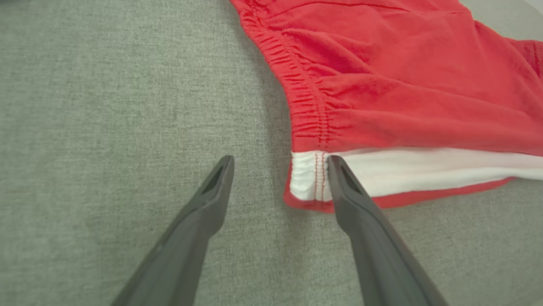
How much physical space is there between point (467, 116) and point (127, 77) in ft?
0.650

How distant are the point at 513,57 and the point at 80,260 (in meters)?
0.331

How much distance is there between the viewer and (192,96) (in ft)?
0.381

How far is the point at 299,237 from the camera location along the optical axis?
0.110m

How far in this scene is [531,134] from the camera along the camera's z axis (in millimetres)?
159

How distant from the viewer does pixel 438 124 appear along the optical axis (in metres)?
0.129

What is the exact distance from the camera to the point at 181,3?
13.5 cm

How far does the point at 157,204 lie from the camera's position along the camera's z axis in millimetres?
100

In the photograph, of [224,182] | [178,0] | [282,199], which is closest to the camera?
[224,182]

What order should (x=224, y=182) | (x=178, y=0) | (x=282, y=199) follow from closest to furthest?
(x=224, y=182) → (x=282, y=199) → (x=178, y=0)

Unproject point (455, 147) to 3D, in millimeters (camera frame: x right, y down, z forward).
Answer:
(114, -3, 141)

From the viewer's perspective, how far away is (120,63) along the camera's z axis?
113mm

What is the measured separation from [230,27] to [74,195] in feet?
0.374

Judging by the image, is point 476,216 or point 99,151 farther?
point 476,216

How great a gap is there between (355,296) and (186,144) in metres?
0.103

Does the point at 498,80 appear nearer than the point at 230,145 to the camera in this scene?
No

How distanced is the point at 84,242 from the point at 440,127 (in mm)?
177

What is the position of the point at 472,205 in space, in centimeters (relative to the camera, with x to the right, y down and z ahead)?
(12.6, 3.3, 14.4)

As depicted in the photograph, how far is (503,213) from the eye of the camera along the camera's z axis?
15.0cm

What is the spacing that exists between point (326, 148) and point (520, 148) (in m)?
0.155

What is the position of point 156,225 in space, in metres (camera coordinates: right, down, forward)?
(-0.046, 0.029, 0.098)

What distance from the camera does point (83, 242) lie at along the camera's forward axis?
0.090 meters

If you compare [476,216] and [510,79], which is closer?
[476,216]
